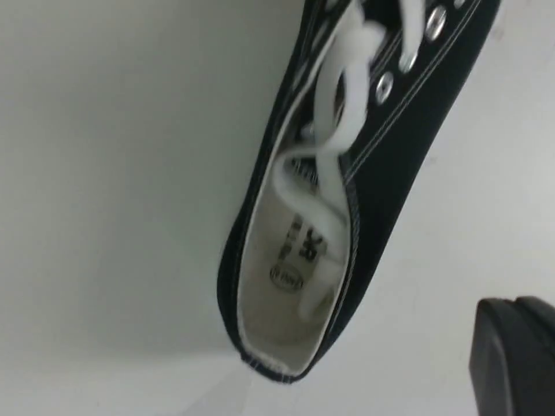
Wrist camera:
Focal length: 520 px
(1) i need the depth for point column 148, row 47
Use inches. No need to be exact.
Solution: Approximately 11 in.
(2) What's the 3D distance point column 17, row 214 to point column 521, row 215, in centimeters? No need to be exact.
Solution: Straight line: 27 cm.
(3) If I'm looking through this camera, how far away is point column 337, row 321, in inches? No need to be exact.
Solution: I'd estimate 9 in.
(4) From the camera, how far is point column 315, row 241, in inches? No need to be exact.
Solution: The depth is 10 in.
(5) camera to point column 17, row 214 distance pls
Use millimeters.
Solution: Roughly 277 mm.
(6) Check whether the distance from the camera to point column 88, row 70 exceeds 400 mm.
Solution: nope
